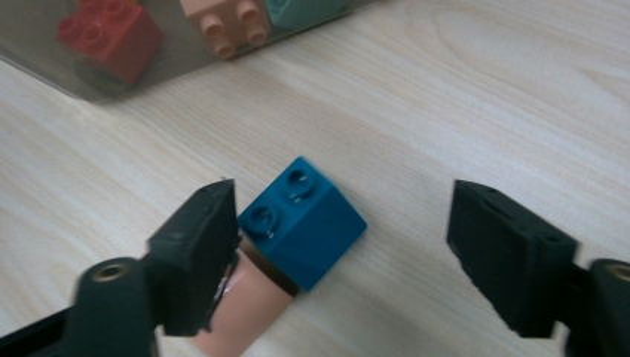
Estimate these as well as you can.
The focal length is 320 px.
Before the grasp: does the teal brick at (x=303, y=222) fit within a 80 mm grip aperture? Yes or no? Yes.
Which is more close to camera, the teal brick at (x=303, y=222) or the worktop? The teal brick is closer to the camera.
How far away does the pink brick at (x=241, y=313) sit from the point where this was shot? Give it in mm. It's 108 mm away.
